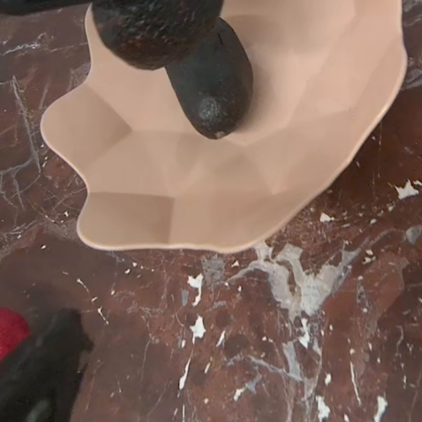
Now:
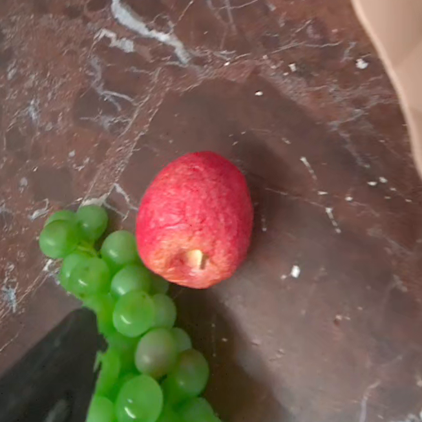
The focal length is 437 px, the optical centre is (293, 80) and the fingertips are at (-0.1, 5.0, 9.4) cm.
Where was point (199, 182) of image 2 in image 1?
out of view
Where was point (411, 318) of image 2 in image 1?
[164, 362]
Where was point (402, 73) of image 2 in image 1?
[88, 174]
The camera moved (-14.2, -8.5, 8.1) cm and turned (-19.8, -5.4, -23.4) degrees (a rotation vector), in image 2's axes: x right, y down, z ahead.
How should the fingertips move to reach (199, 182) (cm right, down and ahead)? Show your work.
Match in image 1: out of view, so can't triangulate
Depth by eye ≈ 20.5 cm
Right of the camera ≈ -4.4 cm
Down from the camera ≈ 4.5 cm
From the fingertips = (right, down, depth) − fingertips = (-4.4, 4.5, 20.5) − (-0.1, 5.0, 9.4) = (-4.3, -0.5, 11.1) cm
Between the fingers? no
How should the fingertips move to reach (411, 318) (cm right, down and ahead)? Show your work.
Match in image 1: (164, 362)
Lens distortion: small
Without the rotation = (164, 362) rotated by (19.8, 5.4, 23.4) degrees = (161, 127)
Shift in x = 161 − 411 = -250 px
Pixels from centre = 161 − 293 = -132 px
Depth = (focal length × move right − pixels from centre × move ahead) / shift = (437 × (-14.2) − (-132) × 8.1) / (-250) = (-6205.4 − (-1069.2)) / (-250) = -5136.2 / (-250) = 20.5 cm
Right of the camera ≈ 5.6 cm
Down from the camera ≈ 10.4 cm
From the fingertips = (right, down, depth) − fingertips = (5.6, 10.4, 20.5) − (-0.1, 5.0, 9.4) = (5.7, 5.4, 11.1) cm
Between the fingers? no
